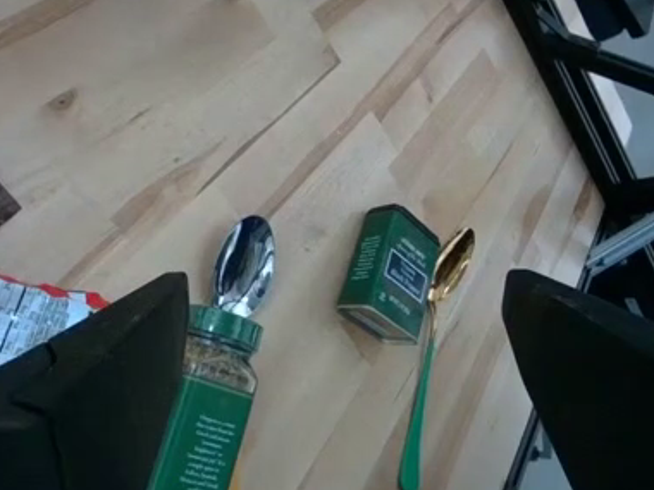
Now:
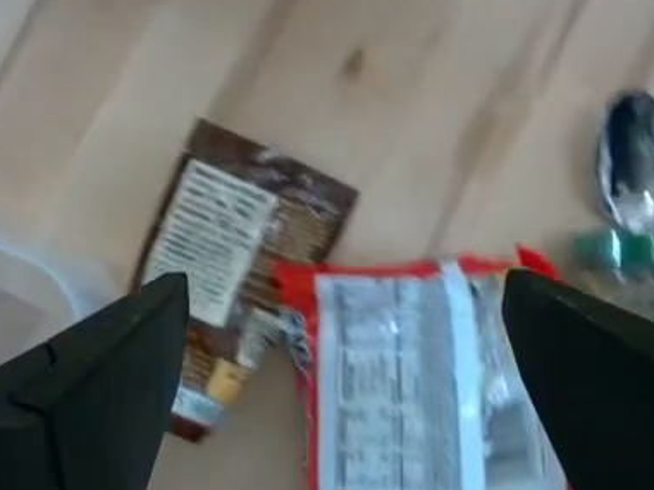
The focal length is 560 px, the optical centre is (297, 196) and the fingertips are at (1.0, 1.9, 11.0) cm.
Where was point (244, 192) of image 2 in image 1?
out of view
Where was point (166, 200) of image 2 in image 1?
out of view
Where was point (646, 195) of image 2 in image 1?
[244, 297]
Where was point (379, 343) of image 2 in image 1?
out of view
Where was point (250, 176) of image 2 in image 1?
out of view
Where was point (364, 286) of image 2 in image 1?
out of view
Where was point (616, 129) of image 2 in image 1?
[240, 238]
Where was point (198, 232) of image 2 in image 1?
out of view
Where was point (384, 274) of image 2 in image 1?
[15, 282]
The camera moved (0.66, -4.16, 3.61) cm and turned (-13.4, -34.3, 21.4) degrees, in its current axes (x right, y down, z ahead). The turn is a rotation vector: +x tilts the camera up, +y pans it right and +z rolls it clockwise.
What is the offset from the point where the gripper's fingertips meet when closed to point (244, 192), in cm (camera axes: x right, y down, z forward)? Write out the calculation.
Match in image 1: out of view, so can't triangulate
Depth by eye ≈ 24.0 cm
Right of the camera = (x - centre x) * depth / focal length = (244 - 297) * 24.0 / 560 = -2.3 cm
Down from the camera = (y - centre y) * depth / focal length = (192 - 196) * 24.0 / 560 = -0.2 cm
From the fingertips = (right, down, depth) - fingertips = (-2.3, -0.2, 24.0) - (1.0, 1.9, 11.0) = (-3.3, -2.1, 13.0) cm
Between the fingers? no
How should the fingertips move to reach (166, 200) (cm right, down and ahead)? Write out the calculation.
Match in image 1: out of view, so can't triangulate
Depth by eye ≈ 23.7 cm
Right of the camera = (x - centre x) * depth / focal length = (166 - 297) * 23.7 / 560 = -5.5 cm
Down from the camera = (y - centre y) * depth / focal length = (200 - 196) * 23.7 / 560 = 0.2 cm
From the fingertips = (right, down, depth) - fingertips = (-5.5, 0.2, 23.7) - (1.0, 1.9, 11.0) = (-6.5, -1.7, 12.7) cm
Between the fingers? no
